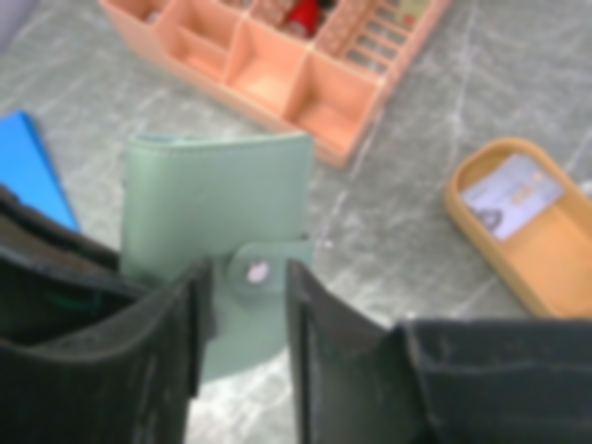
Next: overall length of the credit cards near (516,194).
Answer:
8.7 centimeters
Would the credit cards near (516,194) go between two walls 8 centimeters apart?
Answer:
Yes
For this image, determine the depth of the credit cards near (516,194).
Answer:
40.2 centimeters
